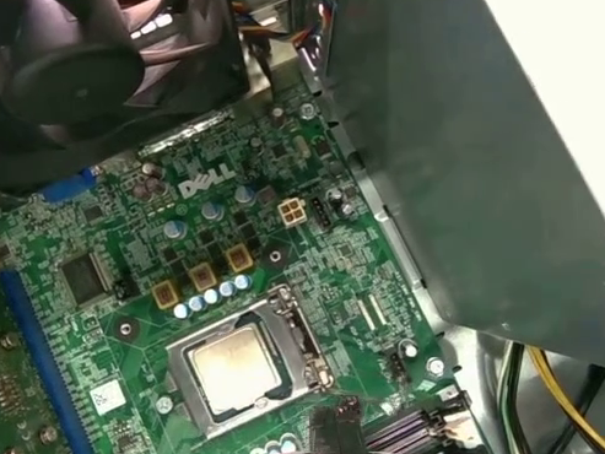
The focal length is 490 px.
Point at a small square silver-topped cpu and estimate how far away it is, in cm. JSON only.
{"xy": [236, 369], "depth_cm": 21.3}
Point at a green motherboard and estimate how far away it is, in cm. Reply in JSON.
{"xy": [233, 231], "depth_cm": 22.5}
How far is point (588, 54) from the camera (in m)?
0.089
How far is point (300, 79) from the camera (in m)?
0.232
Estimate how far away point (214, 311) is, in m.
0.221
